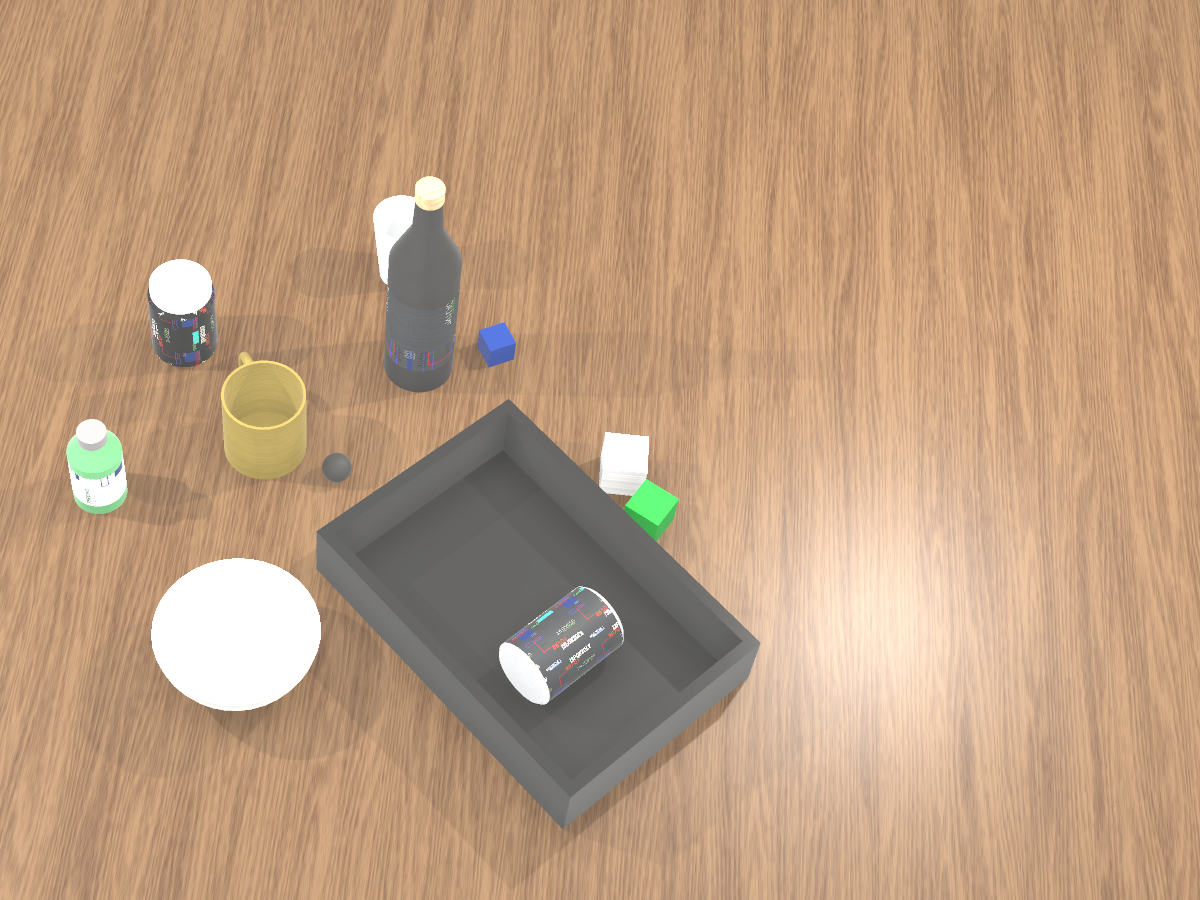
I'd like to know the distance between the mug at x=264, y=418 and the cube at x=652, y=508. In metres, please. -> The segment joining the mug at x=264, y=418 and the cube at x=652, y=508 has a length of 0.43m.
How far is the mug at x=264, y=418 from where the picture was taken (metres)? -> The distance from the camera to the mug at x=264, y=418 is 2.33m.
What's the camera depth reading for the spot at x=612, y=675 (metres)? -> Seen from the camera, the spot at x=612, y=675 lies at a depth of 2.21m.
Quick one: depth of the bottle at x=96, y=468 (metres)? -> Measured from the camera, the bottle at x=96, y=468 is 2.18m away.
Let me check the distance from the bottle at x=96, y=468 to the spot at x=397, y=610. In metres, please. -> Going straight from the bottle at x=96, y=468 to the spot at x=397, y=610 covers 0.34m.
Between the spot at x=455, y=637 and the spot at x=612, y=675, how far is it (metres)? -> The 3D distance between the spot at x=612, y=675 and the spot at x=455, y=637 comes to 0.17m.
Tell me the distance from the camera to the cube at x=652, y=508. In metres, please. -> The cube at x=652, y=508 sits 2.28m from the camera.
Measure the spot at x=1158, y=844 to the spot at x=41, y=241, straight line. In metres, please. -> The direct distance between the spot at x=1158, y=844 and the spot at x=41, y=241 works out to 1.37m.
